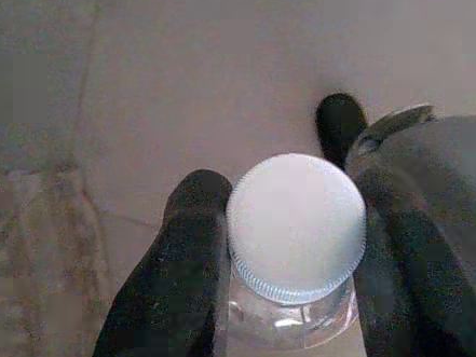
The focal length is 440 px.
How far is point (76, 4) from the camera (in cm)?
61.9
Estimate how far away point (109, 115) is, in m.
0.64
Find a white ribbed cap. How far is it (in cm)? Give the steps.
Pixel: (296, 209)
Edges: (296, 154), (296, 303)
Apparent size = 303 − 154 = 149 px
True size ≈ 2.8 cm
Depth = focal length × true size / apparent size = 440 × 2.8 / 149 = 8.3 cm
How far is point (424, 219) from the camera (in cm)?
7.5
